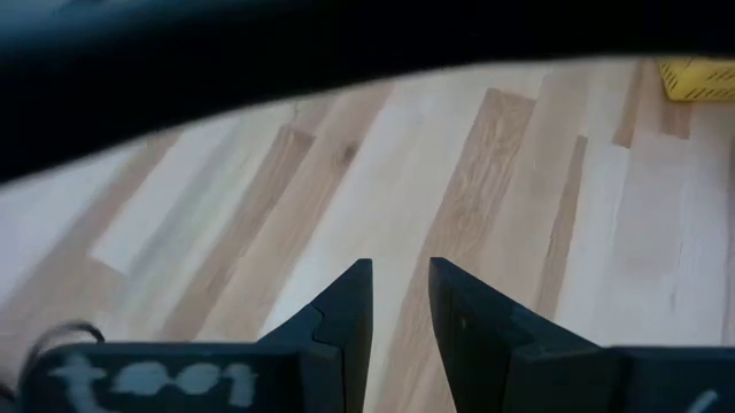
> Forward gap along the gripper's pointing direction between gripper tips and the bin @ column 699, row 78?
0.235 m
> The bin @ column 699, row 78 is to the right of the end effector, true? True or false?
true
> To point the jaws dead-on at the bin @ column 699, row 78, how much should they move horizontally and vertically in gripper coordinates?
right: 0.268 m, up: 0.054 m
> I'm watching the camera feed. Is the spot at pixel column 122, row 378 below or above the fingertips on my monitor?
below
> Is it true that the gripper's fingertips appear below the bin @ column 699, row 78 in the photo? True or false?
true
